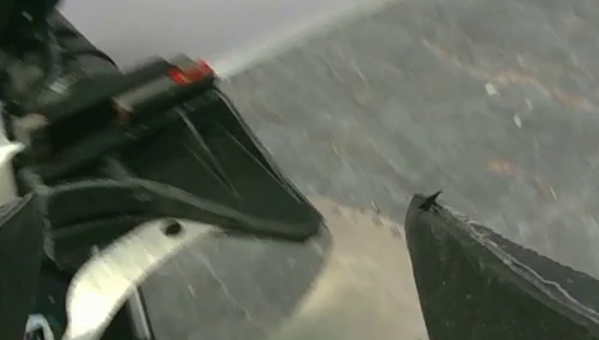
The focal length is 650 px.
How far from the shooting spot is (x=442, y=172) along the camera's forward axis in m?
0.59

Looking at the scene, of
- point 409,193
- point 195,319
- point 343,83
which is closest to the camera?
point 195,319

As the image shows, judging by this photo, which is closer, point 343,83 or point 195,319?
point 195,319

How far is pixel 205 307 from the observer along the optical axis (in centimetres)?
55.1

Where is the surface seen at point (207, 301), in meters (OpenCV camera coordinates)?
(-0.080, 0.112, 0.555)

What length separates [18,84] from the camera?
0.974ft

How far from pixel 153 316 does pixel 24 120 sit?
12.93 inches

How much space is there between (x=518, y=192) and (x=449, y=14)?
25.0cm

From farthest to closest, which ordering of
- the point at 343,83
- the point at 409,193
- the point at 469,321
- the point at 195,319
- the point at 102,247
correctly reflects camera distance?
1. the point at 343,83
2. the point at 409,193
3. the point at 195,319
4. the point at 102,247
5. the point at 469,321

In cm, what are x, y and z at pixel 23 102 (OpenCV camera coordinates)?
(-13.1, -3.2, 29.3)

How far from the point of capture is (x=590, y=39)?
0.66 m

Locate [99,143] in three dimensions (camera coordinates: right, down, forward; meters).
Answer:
(-0.087, -0.012, 0.272)

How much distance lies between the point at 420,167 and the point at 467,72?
0.13 m

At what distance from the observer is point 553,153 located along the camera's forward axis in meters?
0.58

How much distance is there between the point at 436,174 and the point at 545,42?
0.646 feet

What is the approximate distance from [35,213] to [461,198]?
1.564ft

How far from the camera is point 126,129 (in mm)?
278

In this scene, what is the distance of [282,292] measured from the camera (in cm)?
54.8

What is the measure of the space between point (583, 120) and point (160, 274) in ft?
1.32

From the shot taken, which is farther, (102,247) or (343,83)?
(343,83)

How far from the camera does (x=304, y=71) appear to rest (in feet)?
2.34

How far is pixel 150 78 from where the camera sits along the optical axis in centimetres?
28.8
